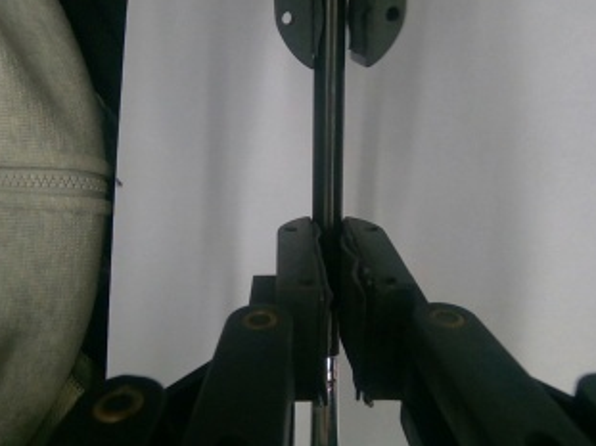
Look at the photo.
The strip at pixel (326, 138) and the surface at (263, 383) differ in depth, and the closer of them is the surface at (263, 383).
The surface at (267, 351) and the surface at (253, 98) differ in depth, and the closer of them is the surface at (267, 351).
The surface at (564, 253) sits 18.6 centimeters from the camera.
The straight-line distance between the surface at (564, 253) and the surface at (156, 169) is 18.3 centimeters.
Going straight from the strip at pixel (326, 138) to the surface at (263, 383) covers 5.2 centimeters.
distance from the surface at (506, 334) to the surface at (267, 351) is roughly 16.2 centimeters
The camera is separated from the surface at (506, 334) by 18.6 centimeters.
The surface at (156, 169) has a depth from the camera of 17.8 centimeters.
